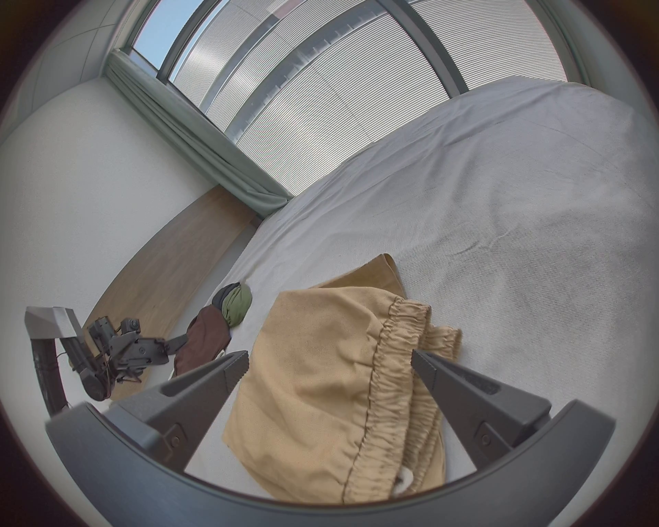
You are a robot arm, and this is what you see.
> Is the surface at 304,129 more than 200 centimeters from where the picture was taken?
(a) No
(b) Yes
(a)
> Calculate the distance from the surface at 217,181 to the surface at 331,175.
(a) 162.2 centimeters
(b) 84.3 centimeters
(b)
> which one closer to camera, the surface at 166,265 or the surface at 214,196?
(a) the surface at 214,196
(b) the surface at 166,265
(b)
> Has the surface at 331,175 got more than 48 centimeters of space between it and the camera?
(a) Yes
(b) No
(a)
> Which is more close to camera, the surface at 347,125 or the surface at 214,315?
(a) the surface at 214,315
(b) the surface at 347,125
(a)
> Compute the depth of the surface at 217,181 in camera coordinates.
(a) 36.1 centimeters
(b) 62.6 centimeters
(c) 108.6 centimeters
(c)
